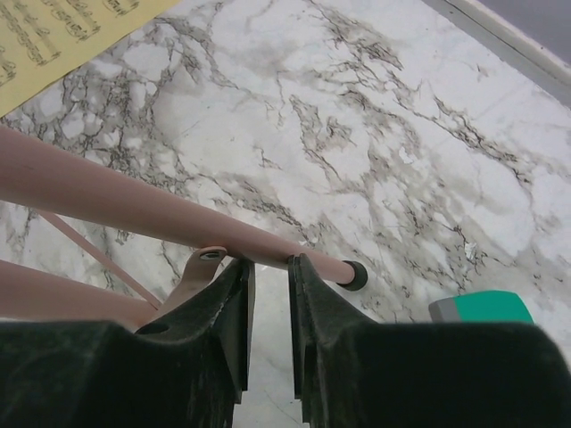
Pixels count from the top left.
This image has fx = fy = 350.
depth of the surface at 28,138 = 7.0 cm
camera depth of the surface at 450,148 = 27.5 cm
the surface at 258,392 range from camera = 22.7 cm
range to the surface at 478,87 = 29.3 cm
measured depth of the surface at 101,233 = 28.3 cm
